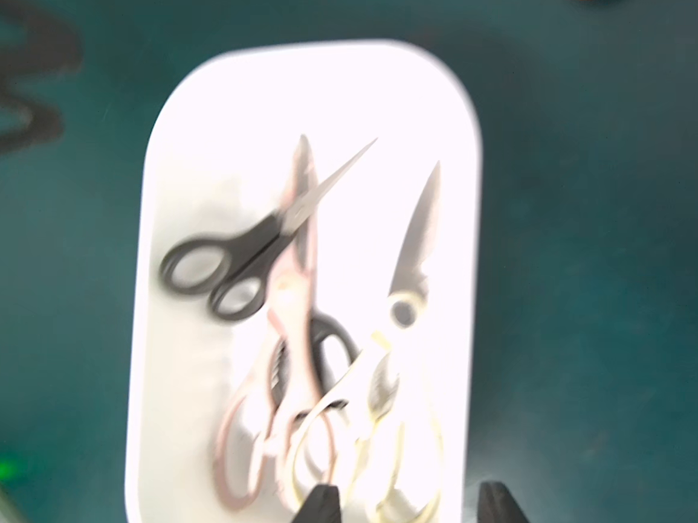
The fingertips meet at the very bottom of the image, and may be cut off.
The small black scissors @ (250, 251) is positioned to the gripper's left.
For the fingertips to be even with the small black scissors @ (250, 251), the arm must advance 15.1 cm.
